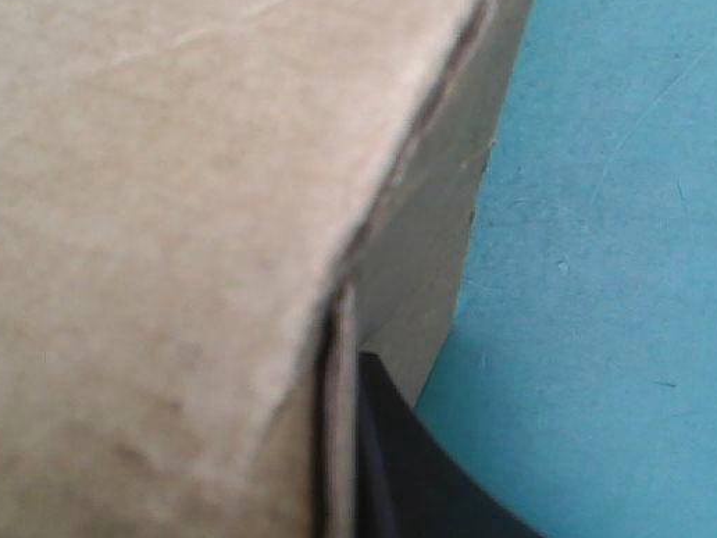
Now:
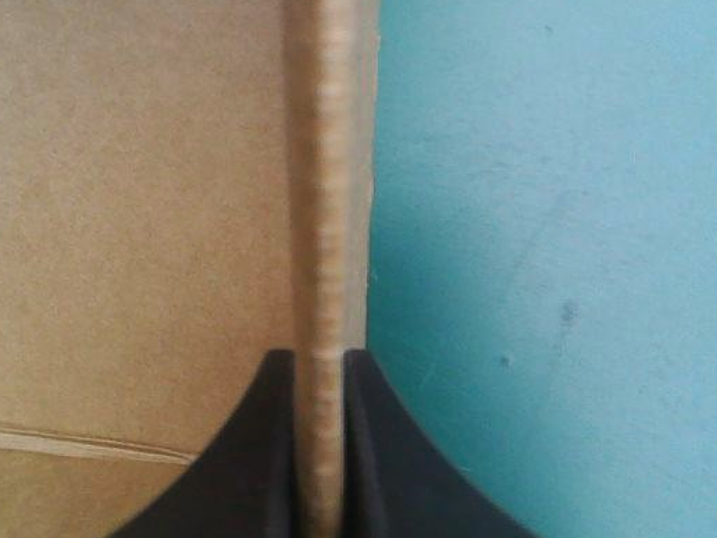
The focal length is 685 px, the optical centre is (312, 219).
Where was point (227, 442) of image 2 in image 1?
on the gripper
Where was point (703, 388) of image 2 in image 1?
out of view
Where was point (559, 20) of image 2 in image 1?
out of view
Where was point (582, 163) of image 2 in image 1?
out of view
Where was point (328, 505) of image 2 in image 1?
moved
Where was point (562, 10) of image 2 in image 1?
out of view
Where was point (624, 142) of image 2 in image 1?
out of view
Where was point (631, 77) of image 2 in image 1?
out of view
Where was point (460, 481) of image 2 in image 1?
on the gripper
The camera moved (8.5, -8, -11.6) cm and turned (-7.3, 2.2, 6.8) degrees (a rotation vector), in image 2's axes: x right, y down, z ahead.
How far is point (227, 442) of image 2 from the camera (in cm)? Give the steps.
Same point in image 1: it moves with the camera, so can't triangulate
Depth by eye: about 8.7 cm
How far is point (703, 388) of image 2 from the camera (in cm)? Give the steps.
Same point in image 1: out of view, so can't triangulate
Depth by eye: about 30.5 cm
